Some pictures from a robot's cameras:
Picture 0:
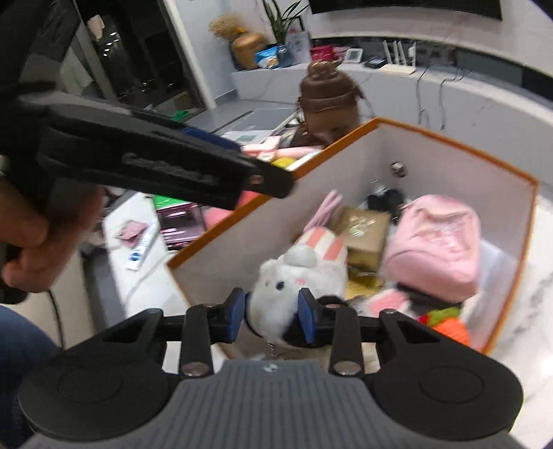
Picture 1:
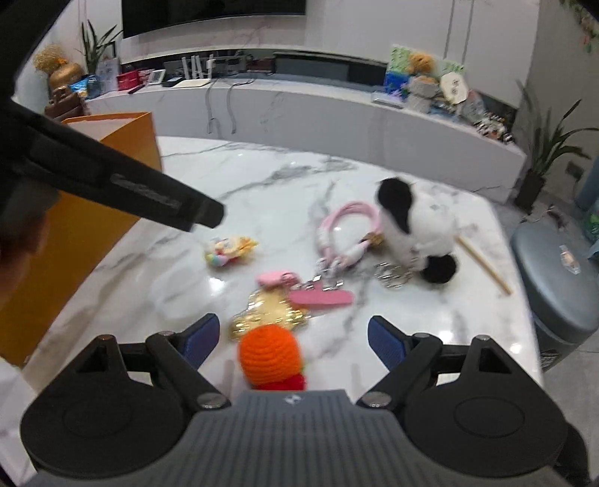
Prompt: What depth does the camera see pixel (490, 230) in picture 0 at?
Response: roughly 22.3 cm

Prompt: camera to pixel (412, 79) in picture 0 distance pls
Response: roughly 98.6 cm

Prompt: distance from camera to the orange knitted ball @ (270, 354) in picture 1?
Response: roughly 15.4 cm

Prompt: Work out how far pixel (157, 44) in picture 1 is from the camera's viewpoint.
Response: roughly 125.0 cm

